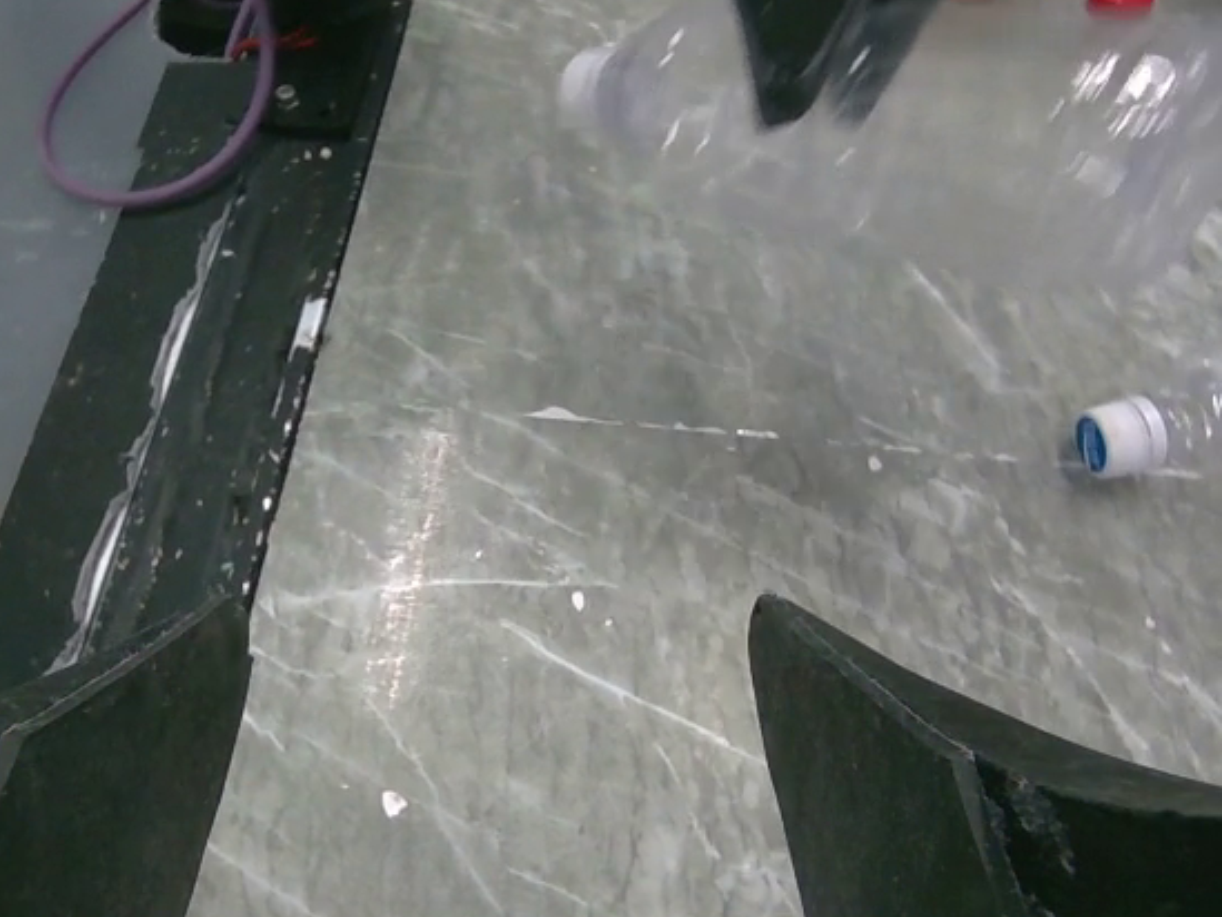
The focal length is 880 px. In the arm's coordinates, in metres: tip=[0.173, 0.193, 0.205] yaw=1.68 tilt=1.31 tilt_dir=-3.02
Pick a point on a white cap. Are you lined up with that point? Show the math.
White cap: at (1120, 435)
Going straight down, the gripper lands at: (531, 783)
Error right in the picture ≈ 0.236 m
Error up in the picture ≈ 0.131 m
Picture right, in the arm's axes = (cos(yaw), sin(yaw)) = (cos(1.68), sin(1.68)) = (-0.109, 0.994)
Picture up, in the arm's axes = (-sin(yaw), cos(yaw)) = (-0.994, -0.109)
Move = error right × picture right + error up × picture up = 0.236 × (-0.109, 0.994) + 0.131 × (-0.994, -0.109) = (-0.156, 0.220) m
Goal = tip + move = (0.173, 0.193) + (-0.156, 0.220) = (0.017, 0.413) m
Length of the move = √((-0.156)² + 0.220²) = 0.270 m
Lined up (within 0.02 m)? 0.270 ≥ 0.02, so no
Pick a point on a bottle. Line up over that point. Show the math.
Bottle: at (1169, 428)
Going straight down, the gripper lands at: (531, 783)
Error right in the picture ≈ 0.255 m
Error up in the picture ≈ 0.133 m
Picture right, in the arm's axes = (cos(yaw), sin(yaw)) = (cos(1.68), sin(1.68)) = (-0.109, 0.994)
Picture up, in the arm's axes = (-sin(yaw), cos(yaw)) = (-0.994, -0.109)
Move = error right × picture right + error up × picture up = 0.255 × (-0.109, 0.994) + 0.133 × (-0.994, -0.109) = (-0.160, 0.239) m
Goal = tip + move = (0.173, 0.193) + (-0.160, 0.239) = (0.013, 0.432) m
Length of the move = √((-0.160)² + 0.239²) = 0.288 m
Already lined up (within 0.02 m)? 0.288 ≥ 0.02, so no
